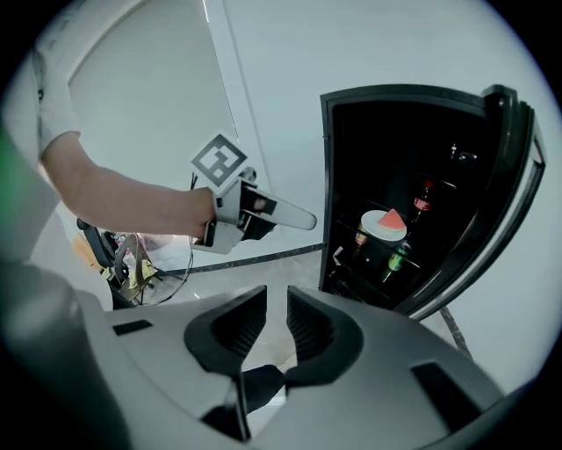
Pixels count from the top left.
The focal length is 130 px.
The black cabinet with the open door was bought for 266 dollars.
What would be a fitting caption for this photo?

A person's arm wearing a gripper device with a square marker reaches toward an open black cabinet holding bottles and a plate.

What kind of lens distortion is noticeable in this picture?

Wide-angle fisheye distortion

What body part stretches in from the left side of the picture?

Arm

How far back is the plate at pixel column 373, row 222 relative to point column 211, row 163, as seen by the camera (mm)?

254 millimetres

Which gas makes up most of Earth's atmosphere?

Nitrogen

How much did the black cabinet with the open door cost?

The black cabinet cost 266 dollars.

